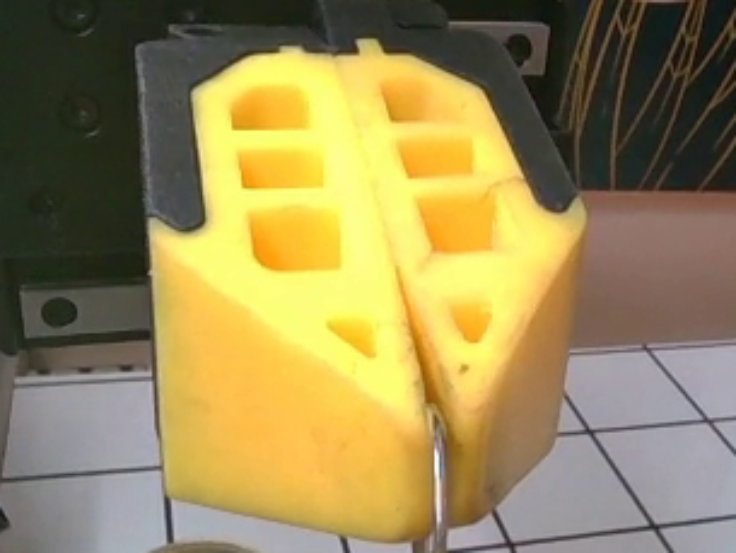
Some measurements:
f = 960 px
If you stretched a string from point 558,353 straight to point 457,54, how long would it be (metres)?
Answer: Approx. 0.048 m
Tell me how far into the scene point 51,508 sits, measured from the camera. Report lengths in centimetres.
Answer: Approx. 57.6 cm
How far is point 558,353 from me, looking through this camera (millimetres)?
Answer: Approx. 111 mm
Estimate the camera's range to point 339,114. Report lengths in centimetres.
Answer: Approx. 11.9 cm
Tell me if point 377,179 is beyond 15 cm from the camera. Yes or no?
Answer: No
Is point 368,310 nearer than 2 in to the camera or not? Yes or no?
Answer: No
